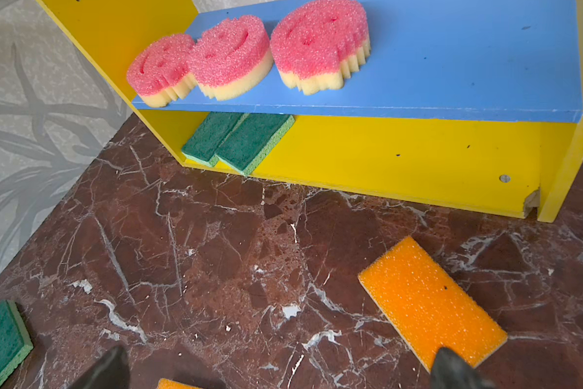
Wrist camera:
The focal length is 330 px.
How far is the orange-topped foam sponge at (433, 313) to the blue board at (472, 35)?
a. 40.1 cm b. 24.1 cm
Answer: b
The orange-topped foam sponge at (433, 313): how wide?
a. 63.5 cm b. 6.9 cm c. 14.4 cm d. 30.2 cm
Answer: b
